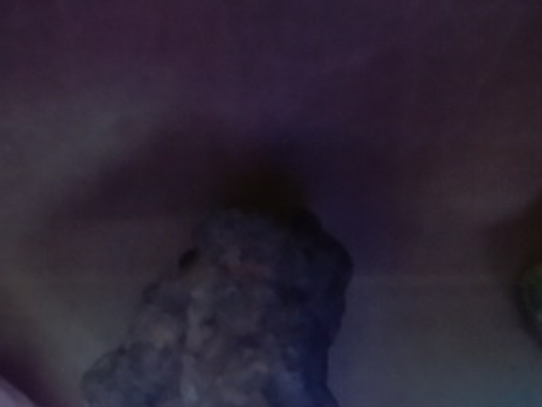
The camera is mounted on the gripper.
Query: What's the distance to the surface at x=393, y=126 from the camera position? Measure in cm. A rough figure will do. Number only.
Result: 10
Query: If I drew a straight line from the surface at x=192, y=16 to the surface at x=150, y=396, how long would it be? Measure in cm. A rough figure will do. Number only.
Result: 5
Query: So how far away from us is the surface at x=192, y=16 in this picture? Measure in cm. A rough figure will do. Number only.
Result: 9
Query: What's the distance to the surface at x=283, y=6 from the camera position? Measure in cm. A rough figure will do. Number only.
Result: 9
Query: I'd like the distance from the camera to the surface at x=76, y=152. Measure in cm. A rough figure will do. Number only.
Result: 9
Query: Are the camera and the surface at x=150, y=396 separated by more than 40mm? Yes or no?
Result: yes
